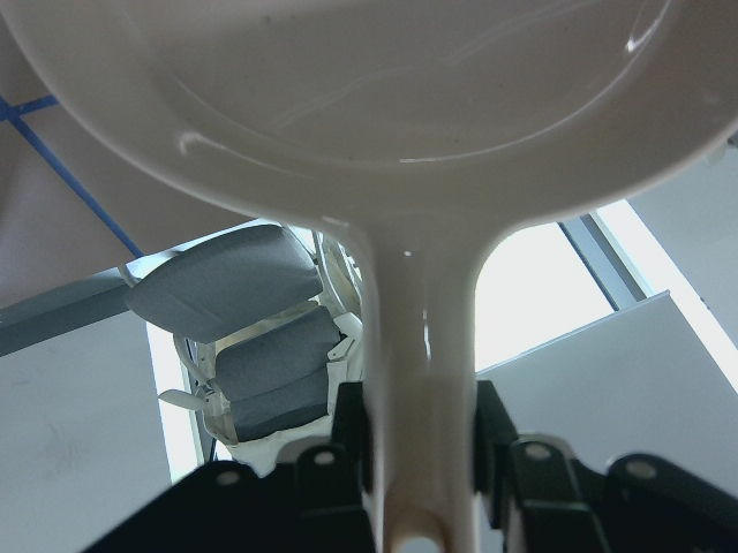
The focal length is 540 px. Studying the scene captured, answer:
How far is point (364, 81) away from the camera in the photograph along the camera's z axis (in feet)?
0.608

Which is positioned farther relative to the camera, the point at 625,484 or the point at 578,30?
the point at 578,30

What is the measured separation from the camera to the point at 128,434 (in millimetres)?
1554

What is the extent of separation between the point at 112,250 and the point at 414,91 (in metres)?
0.563

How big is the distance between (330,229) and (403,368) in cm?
4.1

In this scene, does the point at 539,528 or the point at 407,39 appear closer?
the point at 539,528

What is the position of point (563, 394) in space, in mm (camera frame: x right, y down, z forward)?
(341, 220, 996)

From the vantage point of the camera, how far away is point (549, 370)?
3.327ft

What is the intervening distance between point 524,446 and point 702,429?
3.327ft

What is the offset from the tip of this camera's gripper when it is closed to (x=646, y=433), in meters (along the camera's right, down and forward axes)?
(0.463, 0.242, 0.794)

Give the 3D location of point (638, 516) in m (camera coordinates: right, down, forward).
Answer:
(0.047, 0.044, 0.098)

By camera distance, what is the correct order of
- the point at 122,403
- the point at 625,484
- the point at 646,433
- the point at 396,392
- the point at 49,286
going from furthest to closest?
1. the point at 122,403
2. the point at 646,433
3. the point at 49,286
4. the point at 396,392
5. the point at 625,484

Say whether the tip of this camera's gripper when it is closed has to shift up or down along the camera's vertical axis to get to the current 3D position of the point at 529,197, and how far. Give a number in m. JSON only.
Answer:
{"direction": "up", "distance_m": 0.060}

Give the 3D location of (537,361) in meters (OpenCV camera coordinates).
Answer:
(0.302, 0.163, 1.023)

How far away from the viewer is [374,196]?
158 millimetres

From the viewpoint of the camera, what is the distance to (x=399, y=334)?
5.40 inches

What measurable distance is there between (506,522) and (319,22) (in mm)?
158

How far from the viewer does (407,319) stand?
13.8 centimetres

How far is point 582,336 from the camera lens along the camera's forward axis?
102.4 centimetres

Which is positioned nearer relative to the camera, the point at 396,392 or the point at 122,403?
the point at 396,392

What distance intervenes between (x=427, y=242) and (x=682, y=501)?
0.079 m

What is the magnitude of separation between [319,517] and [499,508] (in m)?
0.054

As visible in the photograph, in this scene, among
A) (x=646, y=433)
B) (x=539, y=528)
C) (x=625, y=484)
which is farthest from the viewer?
(x=646, y=433)

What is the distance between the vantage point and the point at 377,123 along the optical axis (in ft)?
0.613

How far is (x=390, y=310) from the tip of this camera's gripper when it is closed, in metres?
0.037

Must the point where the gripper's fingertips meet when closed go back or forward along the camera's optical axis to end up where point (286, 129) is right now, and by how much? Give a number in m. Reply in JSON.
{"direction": "forward", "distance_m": 0.025}

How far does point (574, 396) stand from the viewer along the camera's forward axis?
99.2cm
